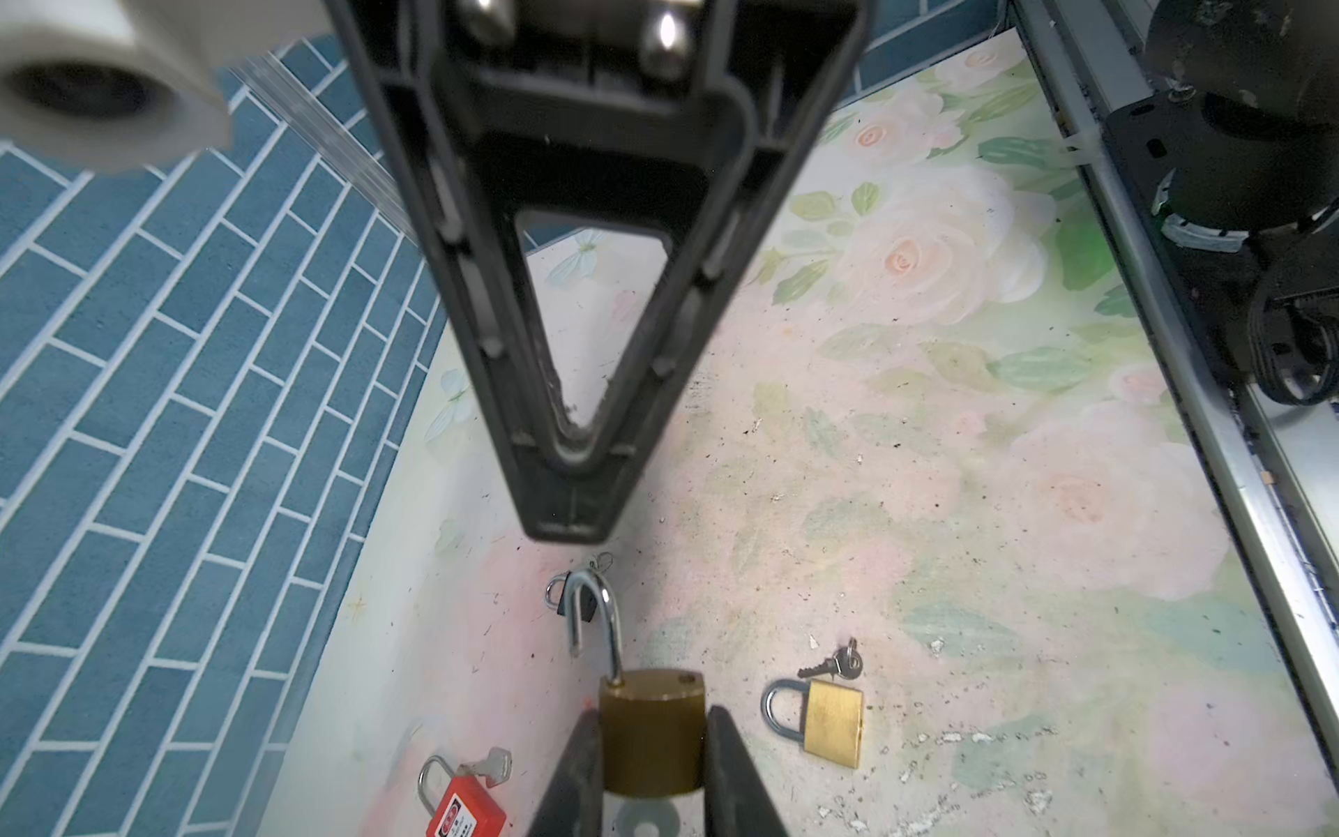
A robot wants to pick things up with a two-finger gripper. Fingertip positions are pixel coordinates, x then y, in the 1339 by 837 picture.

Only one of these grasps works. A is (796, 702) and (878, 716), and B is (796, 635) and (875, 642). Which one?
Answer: A

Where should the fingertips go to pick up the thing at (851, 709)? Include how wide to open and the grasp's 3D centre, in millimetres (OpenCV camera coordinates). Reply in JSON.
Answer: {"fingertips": [[818, 785], [825, 658]], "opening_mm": 58, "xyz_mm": [94, 134, 257]}

